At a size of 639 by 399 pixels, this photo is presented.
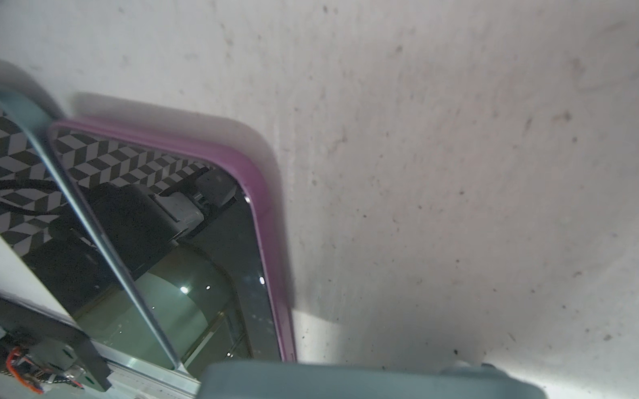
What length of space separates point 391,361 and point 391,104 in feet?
0.32

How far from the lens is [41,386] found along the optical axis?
28.0cm

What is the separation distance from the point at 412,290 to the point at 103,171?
0.366ft

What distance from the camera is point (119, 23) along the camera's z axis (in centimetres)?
8.0

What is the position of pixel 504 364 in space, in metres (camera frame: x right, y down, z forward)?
(0.068, 0.057, 0.087)

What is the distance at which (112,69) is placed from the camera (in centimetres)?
8.8

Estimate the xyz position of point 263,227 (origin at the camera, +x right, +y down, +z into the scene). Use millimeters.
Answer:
(-17, 9, 90)

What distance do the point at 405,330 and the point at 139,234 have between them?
11.0 centimetres

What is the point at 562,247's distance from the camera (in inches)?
2.41

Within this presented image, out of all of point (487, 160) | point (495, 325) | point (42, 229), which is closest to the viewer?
point (487, 160)

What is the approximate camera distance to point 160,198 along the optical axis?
0.10 metres

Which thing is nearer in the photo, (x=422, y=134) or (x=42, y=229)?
(x=422, y=134)

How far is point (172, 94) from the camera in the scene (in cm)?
8.4

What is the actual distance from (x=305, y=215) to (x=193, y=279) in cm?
6.6

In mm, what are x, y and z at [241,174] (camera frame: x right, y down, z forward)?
(-21, -6, 81)

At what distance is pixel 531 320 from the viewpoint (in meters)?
0.07

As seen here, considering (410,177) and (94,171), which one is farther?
(94,171)

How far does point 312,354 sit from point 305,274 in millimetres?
49

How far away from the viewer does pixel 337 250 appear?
0.09 meters

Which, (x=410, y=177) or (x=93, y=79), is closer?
(x=410, y=177)

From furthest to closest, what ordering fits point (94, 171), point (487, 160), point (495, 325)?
point (94, 171)
point (495, 325)
point (487, 160)

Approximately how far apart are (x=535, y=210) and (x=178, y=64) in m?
0.10

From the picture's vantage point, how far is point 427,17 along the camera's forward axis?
0.175 ft
